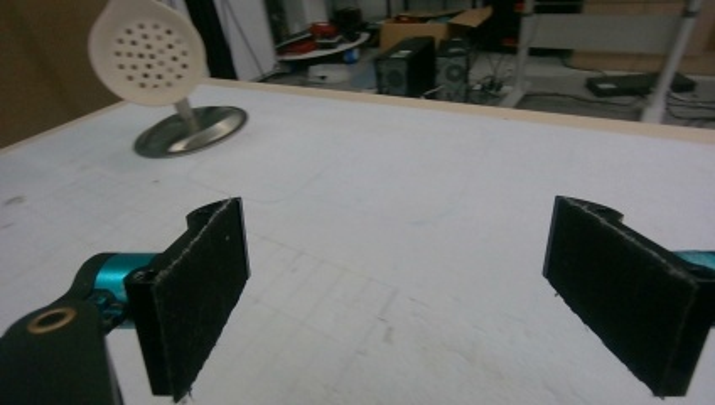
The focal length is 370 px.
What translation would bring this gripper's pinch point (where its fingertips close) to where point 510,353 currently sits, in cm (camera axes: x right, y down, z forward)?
(7.0, 7.1, 7.5)

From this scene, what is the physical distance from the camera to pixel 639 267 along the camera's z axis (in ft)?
0.22

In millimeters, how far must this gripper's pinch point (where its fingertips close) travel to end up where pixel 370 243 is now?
155

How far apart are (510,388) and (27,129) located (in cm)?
203.2

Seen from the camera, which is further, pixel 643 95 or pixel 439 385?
pixel 643 95

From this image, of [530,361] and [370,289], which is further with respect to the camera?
[370,289]

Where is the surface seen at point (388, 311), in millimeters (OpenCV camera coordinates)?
(19, 65, 217)

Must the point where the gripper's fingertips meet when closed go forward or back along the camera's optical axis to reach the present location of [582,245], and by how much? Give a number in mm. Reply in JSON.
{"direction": "back", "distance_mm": 29}

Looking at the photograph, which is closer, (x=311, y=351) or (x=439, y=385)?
(x=439, y=385)

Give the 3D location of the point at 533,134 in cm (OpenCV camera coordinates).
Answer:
(17.4, -6.7, 35.9)

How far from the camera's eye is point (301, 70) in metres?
2.89

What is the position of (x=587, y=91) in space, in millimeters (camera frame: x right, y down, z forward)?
(1188, -566, 1877)

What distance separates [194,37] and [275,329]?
33.3 cm

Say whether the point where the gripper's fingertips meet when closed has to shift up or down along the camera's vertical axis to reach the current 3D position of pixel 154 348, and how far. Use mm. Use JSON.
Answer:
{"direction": "down", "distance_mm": 19}

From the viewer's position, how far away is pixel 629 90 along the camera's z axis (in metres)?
1.77

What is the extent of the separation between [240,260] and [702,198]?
32.0 centimetres

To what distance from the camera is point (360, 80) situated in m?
2.57

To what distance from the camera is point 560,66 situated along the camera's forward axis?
7.182ft

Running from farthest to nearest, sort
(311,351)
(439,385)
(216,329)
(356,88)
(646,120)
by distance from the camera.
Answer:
(356,88)
(646,120)
(311,351)
(439,385)
(216,329)

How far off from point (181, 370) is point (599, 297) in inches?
3.37

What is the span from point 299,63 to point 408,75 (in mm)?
1498

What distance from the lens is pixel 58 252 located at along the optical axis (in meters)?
0.31

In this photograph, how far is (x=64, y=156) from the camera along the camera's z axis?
18.57 inches

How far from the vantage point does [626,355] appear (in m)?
0.07

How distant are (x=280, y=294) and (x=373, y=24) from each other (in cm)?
334.6

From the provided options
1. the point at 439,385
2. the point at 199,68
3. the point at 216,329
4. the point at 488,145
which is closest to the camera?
the point at 216,329

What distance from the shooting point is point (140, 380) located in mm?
201
